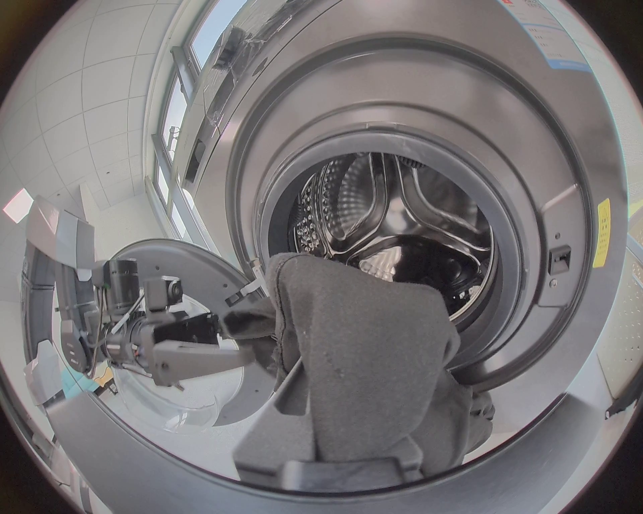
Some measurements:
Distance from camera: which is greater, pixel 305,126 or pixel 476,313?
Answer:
pixel 476,313
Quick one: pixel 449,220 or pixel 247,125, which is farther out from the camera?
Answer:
pixel 449,220
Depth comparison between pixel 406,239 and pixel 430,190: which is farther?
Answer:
pixel 406,239
